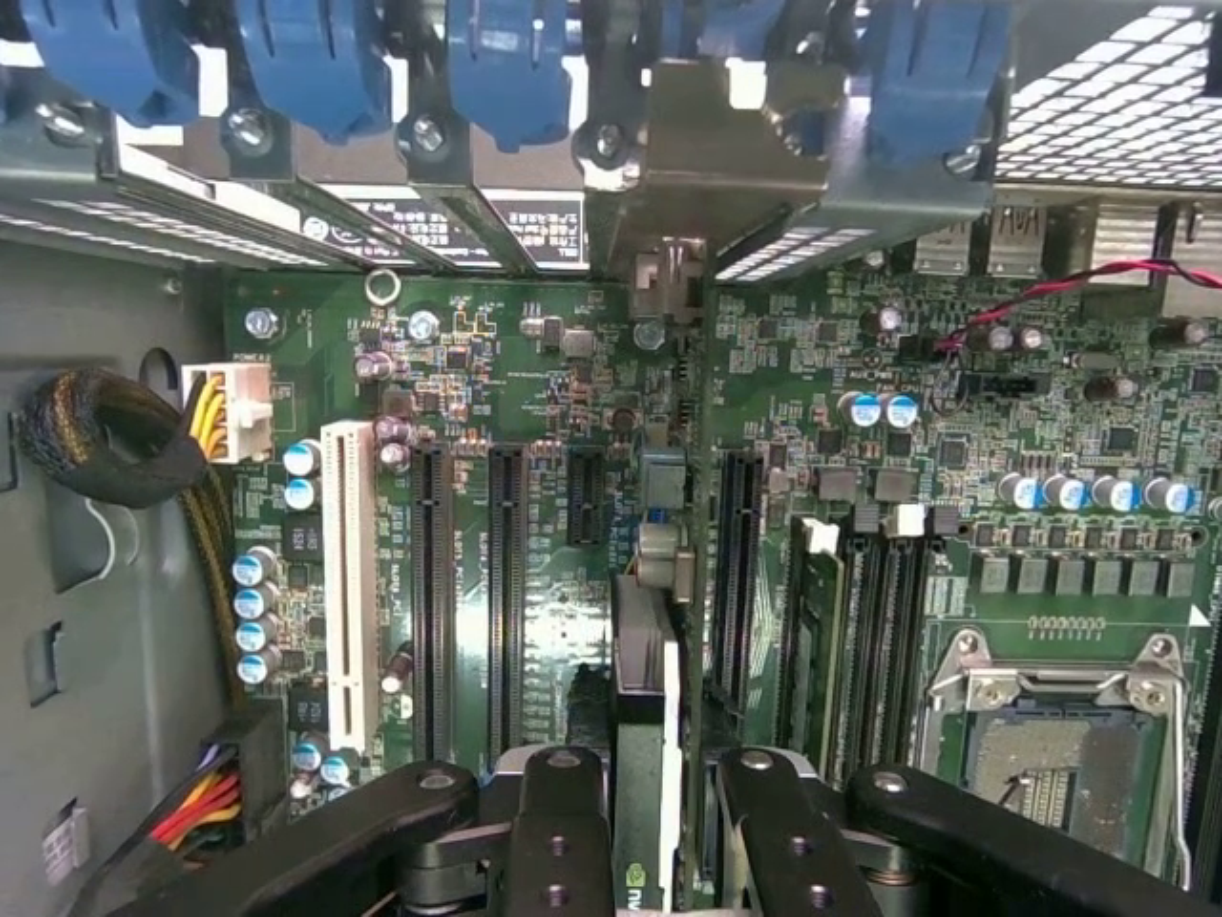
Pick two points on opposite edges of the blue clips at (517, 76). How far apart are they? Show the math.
Physical size: about 1.2 cm
Endpoints: (449, 76), (569, 76)
Size in pixels = 569 - 449 = 120 px
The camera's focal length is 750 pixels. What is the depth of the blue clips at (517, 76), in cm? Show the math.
Distance = focal length * physical size / size in pixels = 750 * 1.2 / 120 = 7.5 cm
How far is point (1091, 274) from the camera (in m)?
0.155
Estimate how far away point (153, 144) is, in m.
0.085
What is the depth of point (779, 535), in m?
0.203
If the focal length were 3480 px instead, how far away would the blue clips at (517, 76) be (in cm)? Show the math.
Distance = focal length * physical size / size in pixels = 3480 * 1.2 / 120 = 34.8 cm
